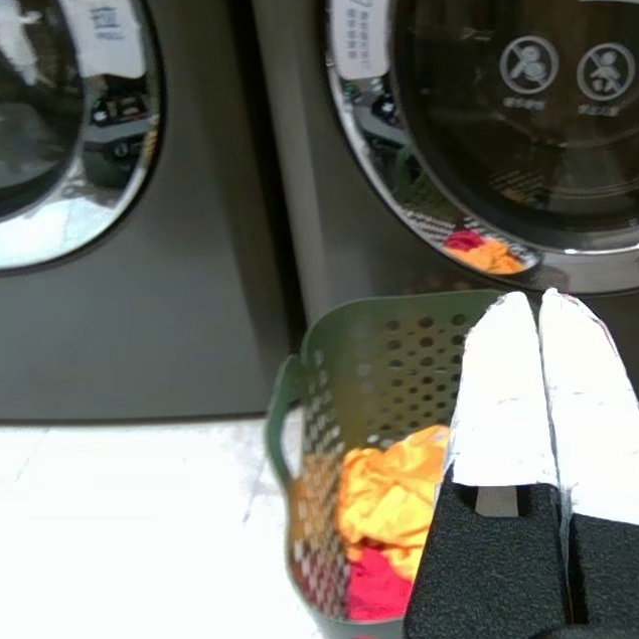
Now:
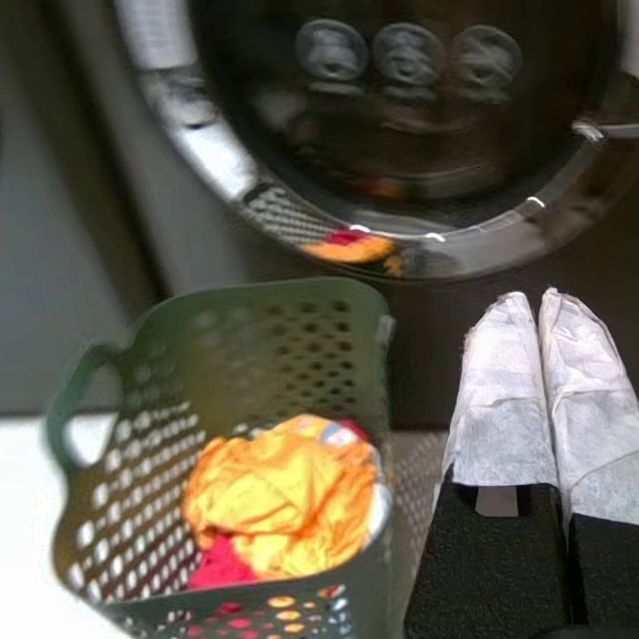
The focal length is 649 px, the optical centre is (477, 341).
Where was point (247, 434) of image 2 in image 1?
[378, 444]
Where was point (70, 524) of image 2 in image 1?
[292, 538]
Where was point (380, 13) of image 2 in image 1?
[584, 32]
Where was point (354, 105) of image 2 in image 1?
[533, 119]
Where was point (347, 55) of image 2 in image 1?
[538, 71]
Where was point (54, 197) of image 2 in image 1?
[210, 204]
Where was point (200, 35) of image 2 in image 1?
[396, 48]
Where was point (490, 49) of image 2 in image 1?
out of view
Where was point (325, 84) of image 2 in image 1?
[512, 98]
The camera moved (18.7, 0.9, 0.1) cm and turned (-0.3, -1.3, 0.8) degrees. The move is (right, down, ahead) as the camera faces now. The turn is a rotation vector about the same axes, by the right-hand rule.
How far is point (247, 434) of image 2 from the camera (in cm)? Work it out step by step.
Match in image 1: (378, 444)
Lens distortion: small
Without the rotation = (378, 444) rotated by (0.3, 1.3, -0.8) degrees = (395, 441)
Disparity in x = 395 - 247 = 148 px
Pixels from centre = 395 - 477 = -82 px
Depth = (focal length * move right - pixels from centre * move ahead) / disparity = (649 * 18.7 - (-82) * 0.1) / 148 = (12136.3 - (-8.2)) / 148 = 12144.5 / 148 = 82.1 cm
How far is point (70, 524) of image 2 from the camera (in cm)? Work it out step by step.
Match in image 1: (292, 538)
Lens distortion: small
Without the rotation = (292, 538) rotated by (0.3, 1.3, -0.8) degrees = (311, 536)
Disparity in x = 311 - 70 = 241 px
Pixels from centre = 311 - 477 = -166 px
Depth = (focal length * move right - pixels from centre * move ahead) / disparity = (649 * 18.7 - (-166) * 0.1) / 241 = (12136.3 - (-16.6)) / 241 = 12152.9 / 241 = 50.4 cm
